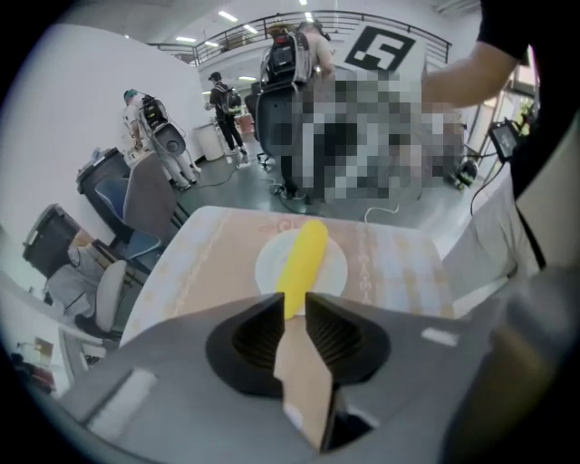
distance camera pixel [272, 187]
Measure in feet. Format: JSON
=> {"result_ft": 5.4}
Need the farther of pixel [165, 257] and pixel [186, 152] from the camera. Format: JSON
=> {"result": "pixel [186, 152]"}
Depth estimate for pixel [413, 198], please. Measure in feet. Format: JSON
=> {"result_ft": 4.4}
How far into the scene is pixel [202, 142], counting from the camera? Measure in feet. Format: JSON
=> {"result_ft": 7.4}
